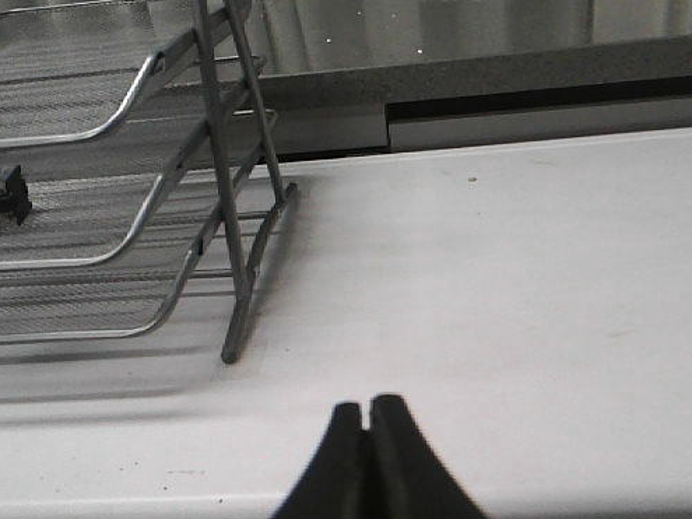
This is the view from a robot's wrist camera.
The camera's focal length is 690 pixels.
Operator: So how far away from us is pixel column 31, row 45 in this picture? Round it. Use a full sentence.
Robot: The estimated depth of pixel column 31, row 45 from the camera is 63 cm.
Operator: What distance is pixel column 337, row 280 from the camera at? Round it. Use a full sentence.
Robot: From where the picture was taken, pixel column 337, row 280 is about 52 cm away.
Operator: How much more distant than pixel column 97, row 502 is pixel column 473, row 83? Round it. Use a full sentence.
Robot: Relative to pixel column 97, row 502, pixel column 473, row 83 is further back by 34 cm.
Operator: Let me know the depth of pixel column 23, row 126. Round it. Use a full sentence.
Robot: Pixel column 23, row 126 sits 40 cm from the camera.
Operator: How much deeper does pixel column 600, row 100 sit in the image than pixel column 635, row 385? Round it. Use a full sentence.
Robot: The depth gap between pixel column 635, row 385 and the farther pixel column 600, row 100 is 33 cm.
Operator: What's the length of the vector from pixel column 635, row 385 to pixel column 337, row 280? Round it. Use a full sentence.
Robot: A string stretched from pixel column 635, row 385 to pixel column 337, row 280 would measure 22 cm.
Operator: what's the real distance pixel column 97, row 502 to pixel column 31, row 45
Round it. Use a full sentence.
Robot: Between pixel column 97, row 502 and pixel column 31, row 45, the distance is 45 cm.
